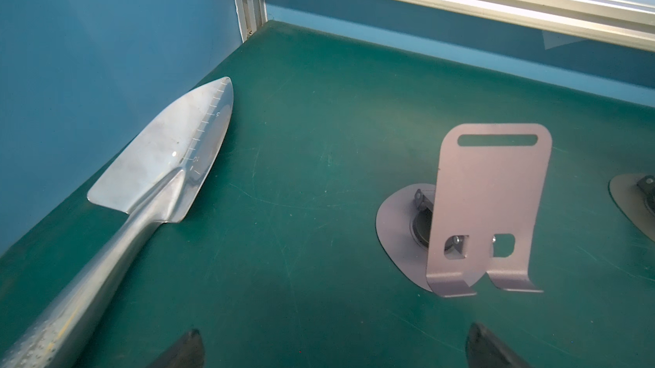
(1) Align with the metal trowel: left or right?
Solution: Left, no doubt.
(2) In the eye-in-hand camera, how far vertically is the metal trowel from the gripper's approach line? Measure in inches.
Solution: 0.3 in up in the tool frame.
